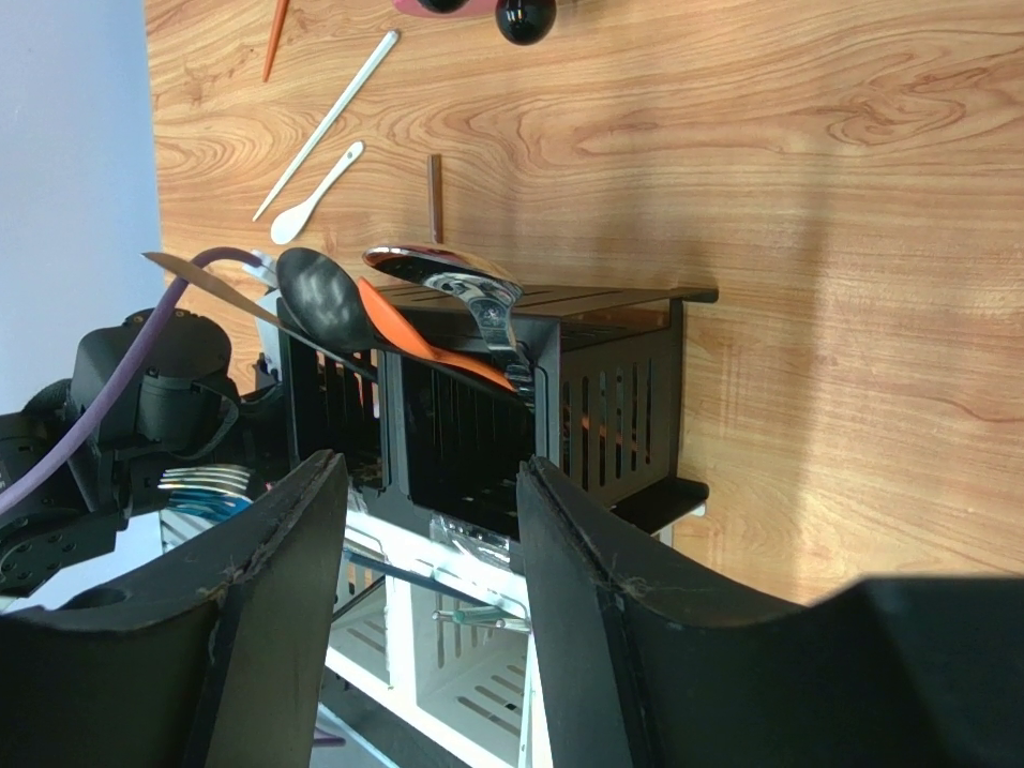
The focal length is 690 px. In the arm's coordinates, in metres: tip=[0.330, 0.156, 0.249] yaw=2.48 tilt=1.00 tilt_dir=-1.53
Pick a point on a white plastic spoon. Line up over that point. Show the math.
White plastic spoon: pixel (317, 193)
Going straight down, the gripper lands at: (804, 350)
Offset right in the image ≈ -0.365 m
Offset up in the image ≈ 0.094 m
Image right, in the arm's axes = (cos(yaw), sin(yaw)) = (cos(2.48), sin(2.48)) = (-0.789, 0.614)
Image up, in the arm's axes = (-sin(yaw), cos(yaw)) = (-0.614, -0.789)
Move = offset right × image right + offset up × image up = -0.365 × (-0.789, 0.614) + 0.094 × (-0.614, -0.789) = (0.230, -0.298) m
Goal = tip + move = (0.330, 0.156) + (0.230, -0.298) = (0.560, -0.142) m
Distance to move = √(0.230² + (-0.298)²) = 0.376 m
Lined up before moving (within 0.02 m)? 0.376 ≥ 0.02, so no
